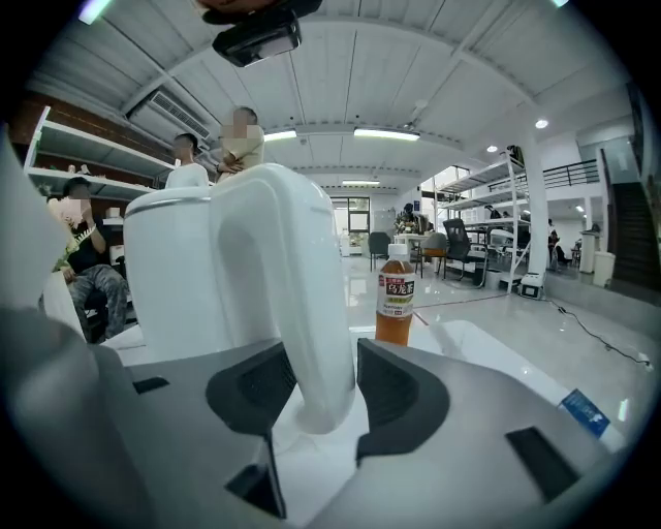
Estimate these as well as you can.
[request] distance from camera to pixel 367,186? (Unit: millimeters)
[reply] 5069 millimeters
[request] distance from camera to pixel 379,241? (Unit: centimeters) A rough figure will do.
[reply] 300 centimeters
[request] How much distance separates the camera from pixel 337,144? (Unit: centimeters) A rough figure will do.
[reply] 317 centimeters
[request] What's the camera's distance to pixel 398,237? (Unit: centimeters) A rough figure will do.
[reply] 322 centimeters
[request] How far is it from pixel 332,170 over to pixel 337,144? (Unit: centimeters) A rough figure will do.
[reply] 124 centimeters
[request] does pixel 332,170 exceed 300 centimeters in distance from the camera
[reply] yes
